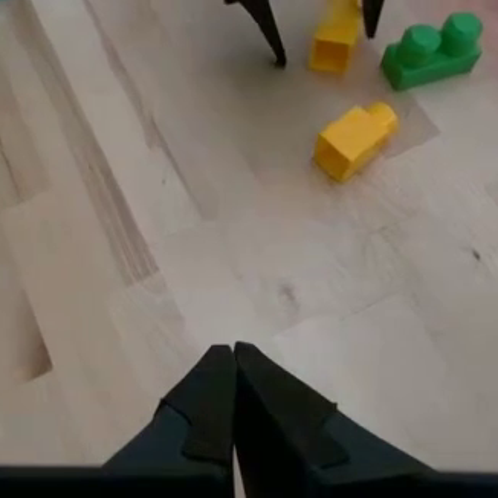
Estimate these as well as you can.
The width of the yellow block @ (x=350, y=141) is 3 centimeters.
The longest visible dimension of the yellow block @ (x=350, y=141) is 6 centimeters.
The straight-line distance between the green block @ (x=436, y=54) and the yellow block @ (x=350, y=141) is 11 centimeters.
